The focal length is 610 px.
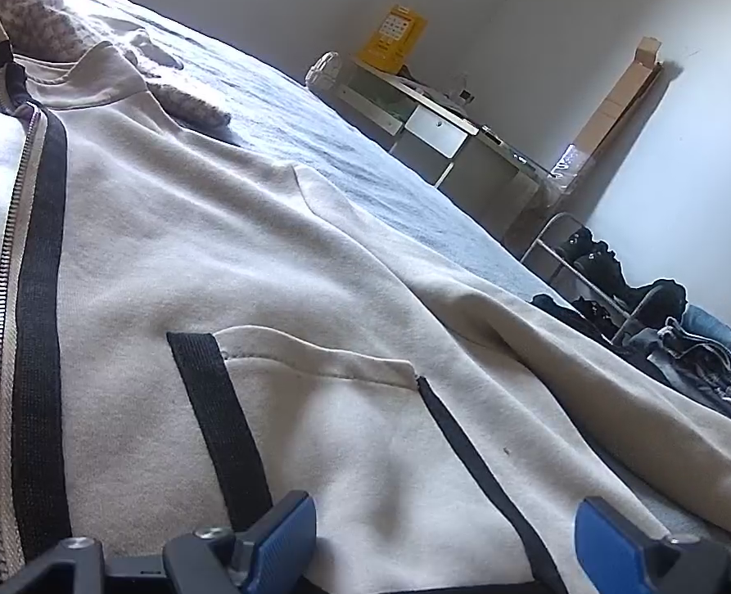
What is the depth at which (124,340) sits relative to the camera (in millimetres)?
172

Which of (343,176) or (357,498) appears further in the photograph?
(343,176)

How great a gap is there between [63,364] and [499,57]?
2.58 meters

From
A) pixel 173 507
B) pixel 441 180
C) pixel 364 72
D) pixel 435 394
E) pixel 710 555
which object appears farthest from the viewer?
pixel 364 72

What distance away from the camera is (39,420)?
0.414 feet

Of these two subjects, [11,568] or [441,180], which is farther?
[441,180]

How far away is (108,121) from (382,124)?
1.88 m

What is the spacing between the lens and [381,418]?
211 millimetres

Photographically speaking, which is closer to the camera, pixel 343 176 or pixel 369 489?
pixel 369 489

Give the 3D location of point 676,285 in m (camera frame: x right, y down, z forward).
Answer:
(0.885, -0.048, 1.604)

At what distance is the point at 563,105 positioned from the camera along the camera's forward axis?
2.17 metres

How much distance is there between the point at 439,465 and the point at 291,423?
0.05m

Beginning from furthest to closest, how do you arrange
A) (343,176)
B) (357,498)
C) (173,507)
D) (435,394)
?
1. (343,176)
2. (435,394)
3. (357,498)
4. (173,507)

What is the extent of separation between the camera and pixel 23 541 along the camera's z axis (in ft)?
0.32

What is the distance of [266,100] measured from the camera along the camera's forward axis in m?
0.86

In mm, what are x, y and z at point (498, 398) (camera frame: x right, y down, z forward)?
(55, 42, 249)

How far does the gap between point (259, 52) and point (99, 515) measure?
226.8 centimetres

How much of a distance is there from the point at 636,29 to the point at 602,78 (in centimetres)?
26.0

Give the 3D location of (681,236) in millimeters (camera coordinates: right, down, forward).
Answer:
(984, -210, 1750)

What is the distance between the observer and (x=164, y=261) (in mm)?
227

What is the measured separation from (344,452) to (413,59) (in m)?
2.43

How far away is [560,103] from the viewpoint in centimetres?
218.2

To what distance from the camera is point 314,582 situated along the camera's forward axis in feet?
0.43
